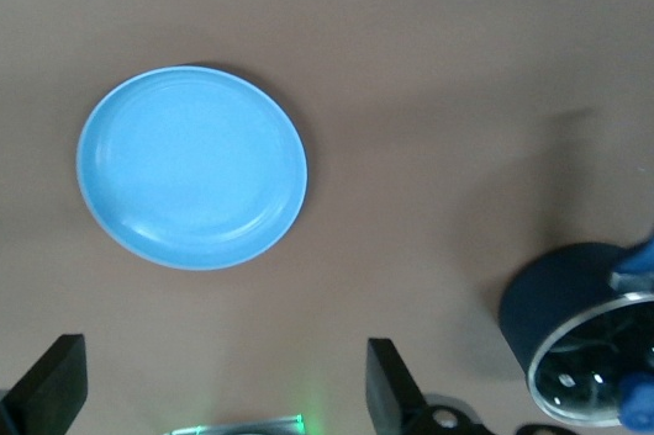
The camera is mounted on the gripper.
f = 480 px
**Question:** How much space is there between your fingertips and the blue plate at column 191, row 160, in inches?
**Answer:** 10.7 in.

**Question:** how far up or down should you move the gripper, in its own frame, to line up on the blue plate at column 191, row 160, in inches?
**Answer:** Up by 1.7 in.

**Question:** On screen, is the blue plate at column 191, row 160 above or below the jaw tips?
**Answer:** Above.

